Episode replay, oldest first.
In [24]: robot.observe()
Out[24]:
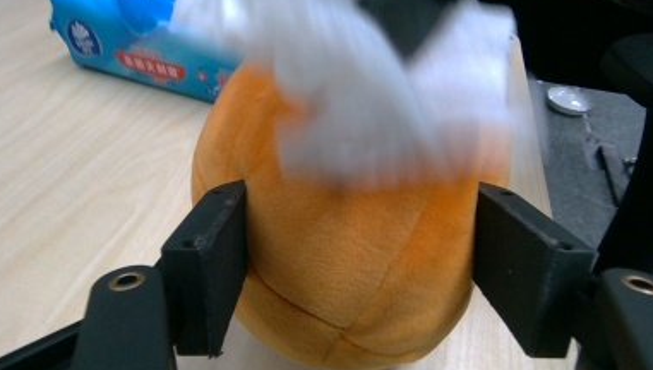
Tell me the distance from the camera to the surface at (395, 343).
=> 84 mm
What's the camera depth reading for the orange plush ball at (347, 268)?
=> 80 mm
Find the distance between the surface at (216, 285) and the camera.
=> 72 mm
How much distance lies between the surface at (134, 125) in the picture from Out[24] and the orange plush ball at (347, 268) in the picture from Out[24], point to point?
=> 235 mm
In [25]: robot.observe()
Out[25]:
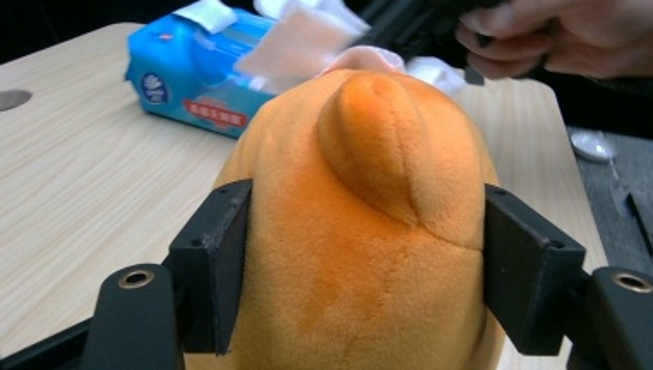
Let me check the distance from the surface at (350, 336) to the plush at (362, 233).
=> 21 mm
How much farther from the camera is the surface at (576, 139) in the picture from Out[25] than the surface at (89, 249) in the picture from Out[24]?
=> 1288 mm
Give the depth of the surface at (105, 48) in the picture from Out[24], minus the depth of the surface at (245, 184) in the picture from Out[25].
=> 182 mm
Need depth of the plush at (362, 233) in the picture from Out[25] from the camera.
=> 79 mm
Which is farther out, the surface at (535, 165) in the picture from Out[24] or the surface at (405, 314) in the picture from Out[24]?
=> The surface at (535, 165) in the picture from Out[24]
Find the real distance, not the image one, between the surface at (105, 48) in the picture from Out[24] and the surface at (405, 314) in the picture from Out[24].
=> 295 mm
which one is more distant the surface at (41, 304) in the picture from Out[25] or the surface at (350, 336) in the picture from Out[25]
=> The surface at (41, 304) in the picture from Out[25]
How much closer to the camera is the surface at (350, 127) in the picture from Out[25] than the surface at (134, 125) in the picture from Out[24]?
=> 181 mm
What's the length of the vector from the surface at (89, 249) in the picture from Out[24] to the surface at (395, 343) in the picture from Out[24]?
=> 172 mm
